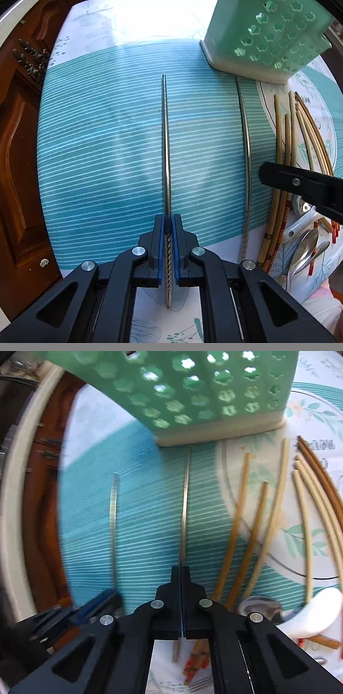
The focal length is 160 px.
whats closer to the camera the surface at (66, 180) or the surface at (74, 280)
Looks like the surface at (74, 280).
Checking: how far is the striped teal tablecloth located at (102, 158) from my camera right now? Roughly is fine.
13cm, roughly.
How far into the scene is the surface at (178, 54), counting from the camera? Roughly is fine.
Roughly 15cm.
Is the surface at (238, 202) nearer than 10cm to the camera or not? (Y/N)
N
